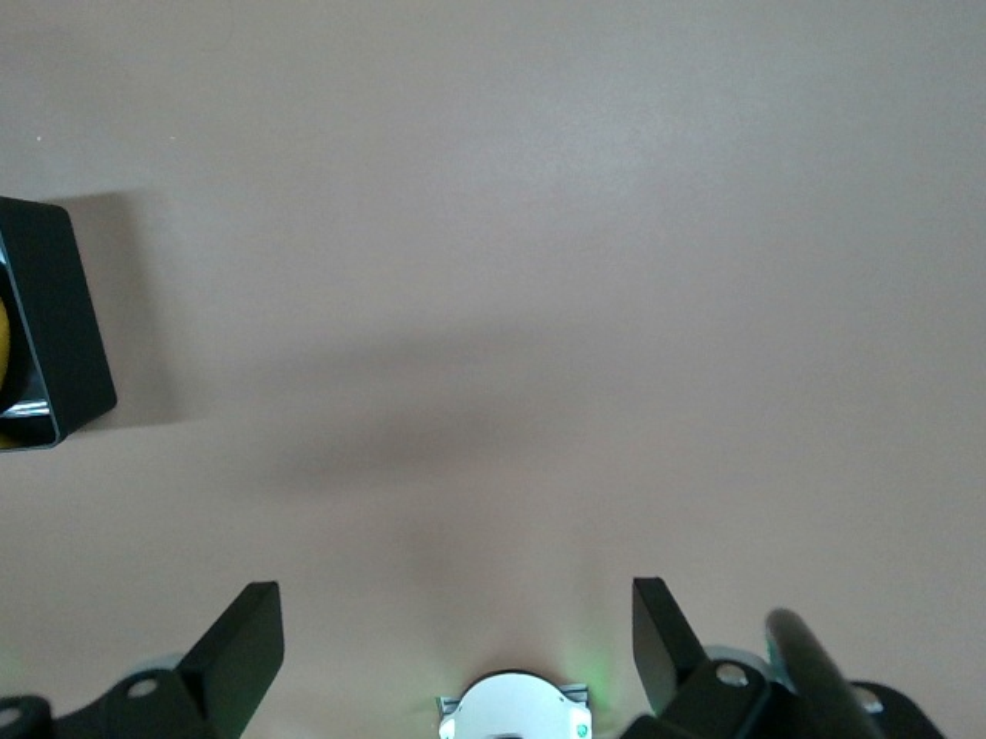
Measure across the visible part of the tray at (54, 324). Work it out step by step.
Actual size ≈ 23.7 cm
Edge pixels: (58, 207), (58, 444)
Size in pixels = 444 - 207 = 237 px
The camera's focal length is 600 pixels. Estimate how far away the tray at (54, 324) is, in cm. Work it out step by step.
Depth = focal length · actual size / size in pixels = 600 · 23.7 / 237 = 60.0 cm
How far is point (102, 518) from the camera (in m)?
0.695
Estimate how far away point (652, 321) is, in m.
0.614
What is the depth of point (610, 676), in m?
0.713
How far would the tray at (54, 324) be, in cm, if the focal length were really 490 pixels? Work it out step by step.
Depth = focal length · actual size / size in pixels = 490 · 23.7 / 237 = 49.0 cm
